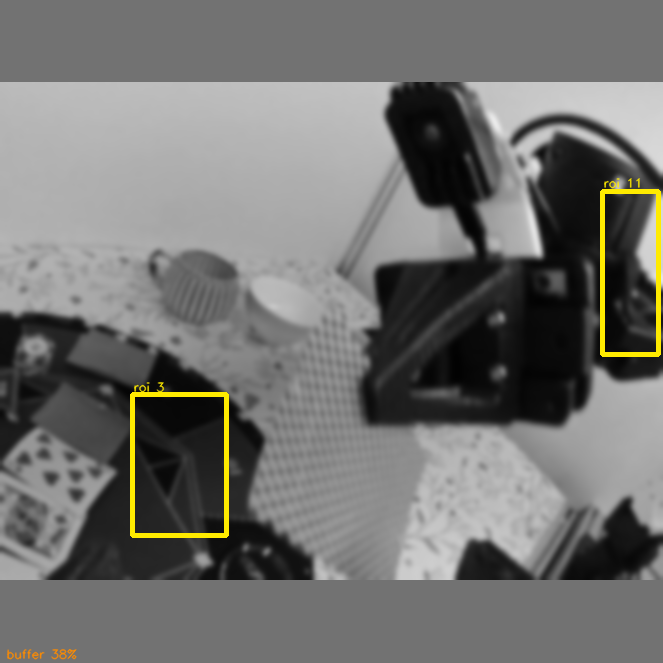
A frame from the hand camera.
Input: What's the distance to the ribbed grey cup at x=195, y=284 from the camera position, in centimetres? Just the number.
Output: 56.4
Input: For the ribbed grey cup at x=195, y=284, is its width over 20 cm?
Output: nope
